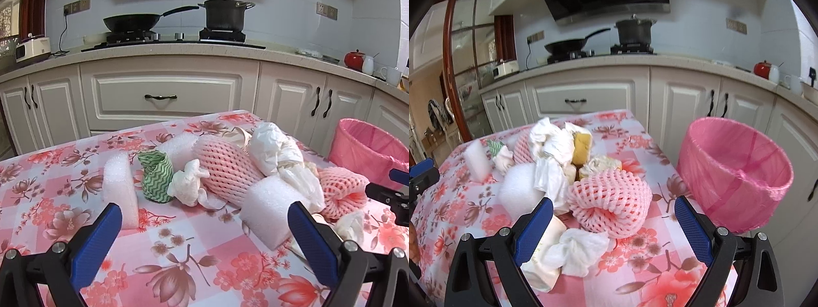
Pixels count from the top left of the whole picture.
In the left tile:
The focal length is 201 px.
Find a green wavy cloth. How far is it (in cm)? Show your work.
Position in the image: (157, 177)
Edge pixels: (142, 178), (173, 174)
Apparent size = sqrt((173 - 142)**2 + (178 - 174)**2) = 31 px
Real size ~ 4.3 cm
Distance = focal length * real size / apparent size = 201 * 4.3 / 31 = 27.9 cm
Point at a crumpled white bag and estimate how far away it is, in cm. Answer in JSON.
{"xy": [274, 149], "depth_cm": 24.8}
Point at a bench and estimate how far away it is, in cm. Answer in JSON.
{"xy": [44, 194], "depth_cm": 25.9}
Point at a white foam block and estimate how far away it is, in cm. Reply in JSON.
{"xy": [120, 185], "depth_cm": 20.4}
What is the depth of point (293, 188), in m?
0.230
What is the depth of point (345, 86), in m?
0.680
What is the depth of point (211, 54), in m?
0.642
